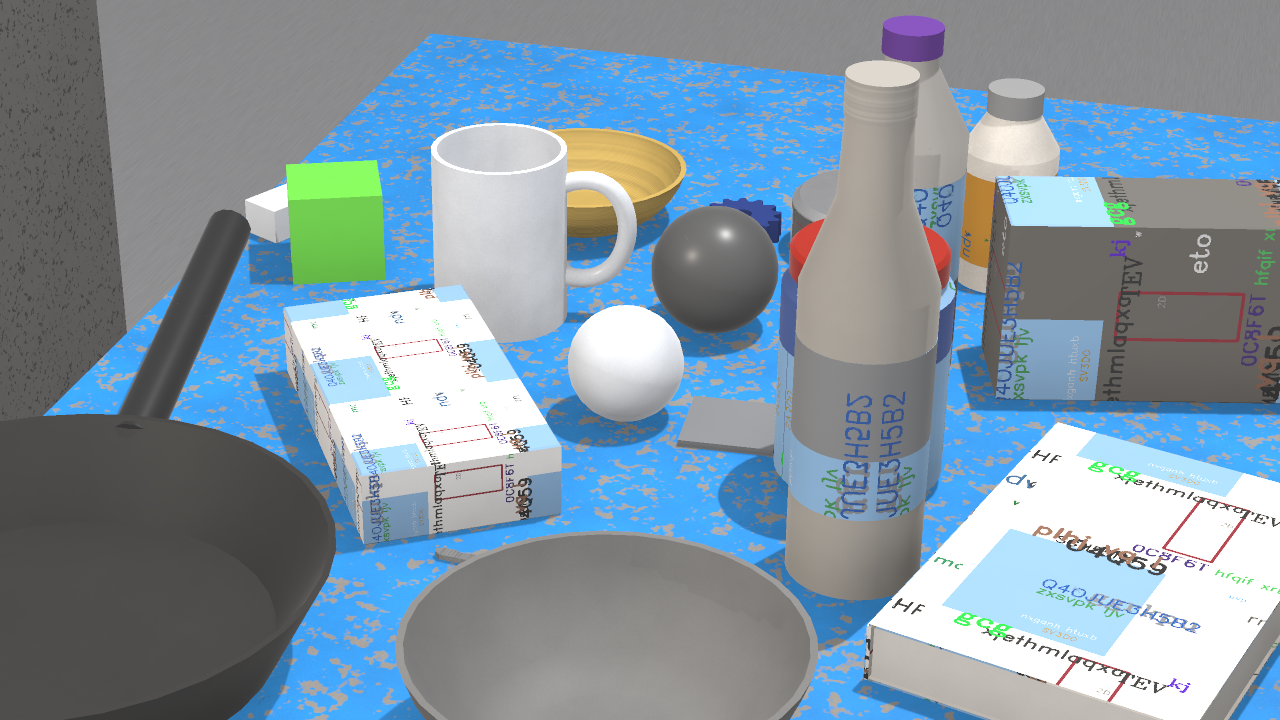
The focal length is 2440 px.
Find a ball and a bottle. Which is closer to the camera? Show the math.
Ball: at (625, 363), depth ≈ 116.5 cm
Bottle: at (865, 357), depth ≈ 100.6 cm
Comparison: 100.6 < 116.5
Closer: bottle
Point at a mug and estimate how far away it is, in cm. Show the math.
Position in the image: (515, 225)
Edges: (531, 126), (537, 337)
Size in pixels = √((537 − 531)² + (337 − 126)²) = 211 px
Physical size ≈ 11.2 cm
Depth = focal length × physical size ÷ size in pixels = 2440 × 11.2 ÷ 211 = 129.5 cm
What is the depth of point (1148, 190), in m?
1.22
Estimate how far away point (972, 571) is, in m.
1.03
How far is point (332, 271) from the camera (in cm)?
133.4
